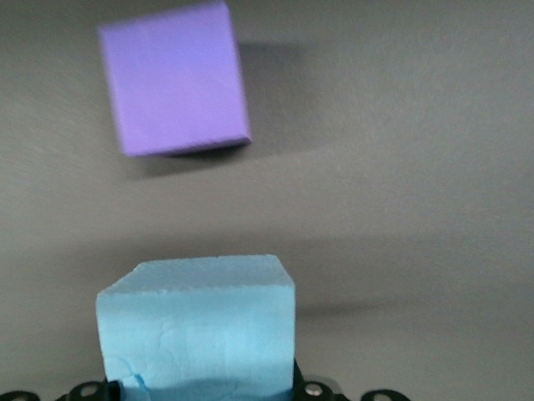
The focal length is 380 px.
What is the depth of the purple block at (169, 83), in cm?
17.8
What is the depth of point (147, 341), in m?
0.112
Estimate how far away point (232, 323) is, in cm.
11.1
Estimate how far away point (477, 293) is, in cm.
23.9
